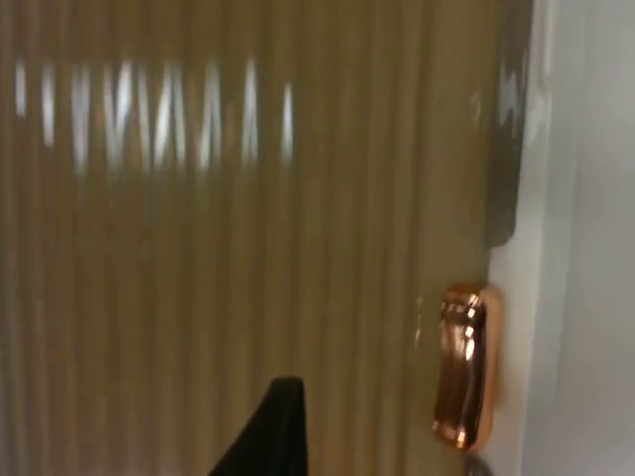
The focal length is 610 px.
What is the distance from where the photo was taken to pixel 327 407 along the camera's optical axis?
0.190 meters

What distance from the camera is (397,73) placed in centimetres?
17.7

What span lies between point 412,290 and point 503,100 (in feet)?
0.199

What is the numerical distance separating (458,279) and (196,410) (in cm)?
9.2

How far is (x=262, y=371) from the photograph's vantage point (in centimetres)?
19.1

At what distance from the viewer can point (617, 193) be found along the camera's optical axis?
0.653ft

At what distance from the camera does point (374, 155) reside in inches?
7.08

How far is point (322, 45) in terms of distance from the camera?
177mm

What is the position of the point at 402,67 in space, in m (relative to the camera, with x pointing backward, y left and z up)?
(-0.177, -0.023, 0.053)

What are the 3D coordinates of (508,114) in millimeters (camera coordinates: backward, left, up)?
(-176, -54, 39)

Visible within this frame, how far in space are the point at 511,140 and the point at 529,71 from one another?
0.020 metres

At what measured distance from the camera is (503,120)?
0.578 feet

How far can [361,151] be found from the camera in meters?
0.180

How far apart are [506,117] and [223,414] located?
0.125 meters

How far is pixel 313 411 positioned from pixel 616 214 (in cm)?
11.6

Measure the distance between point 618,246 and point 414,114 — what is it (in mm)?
82

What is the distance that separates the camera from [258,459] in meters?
0.087

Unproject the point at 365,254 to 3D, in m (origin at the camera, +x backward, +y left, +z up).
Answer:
(-0.183, -0.013, -0.002)
